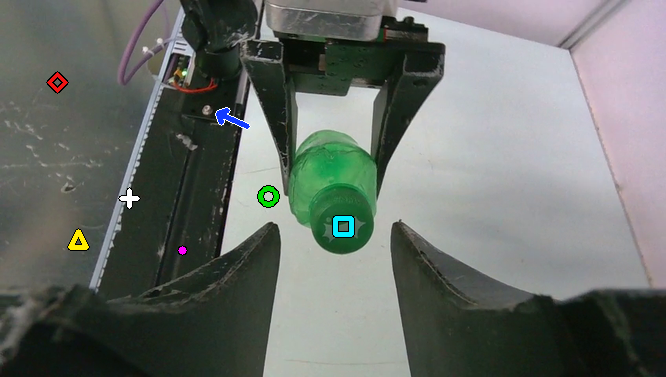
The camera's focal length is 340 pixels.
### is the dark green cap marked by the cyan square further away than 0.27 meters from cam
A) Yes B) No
B) No

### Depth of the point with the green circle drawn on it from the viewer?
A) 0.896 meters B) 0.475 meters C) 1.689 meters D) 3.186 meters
B) 0.475 meters

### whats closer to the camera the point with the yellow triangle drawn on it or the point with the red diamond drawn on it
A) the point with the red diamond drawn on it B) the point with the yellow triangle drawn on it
B) the point with the yellow triangle drawn on it

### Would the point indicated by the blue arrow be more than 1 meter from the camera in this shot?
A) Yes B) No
B) No

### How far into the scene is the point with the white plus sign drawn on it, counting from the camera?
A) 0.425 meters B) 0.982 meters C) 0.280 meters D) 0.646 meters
A) 0.425 meters

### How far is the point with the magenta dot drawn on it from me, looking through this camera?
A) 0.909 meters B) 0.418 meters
B) 0.418 meters

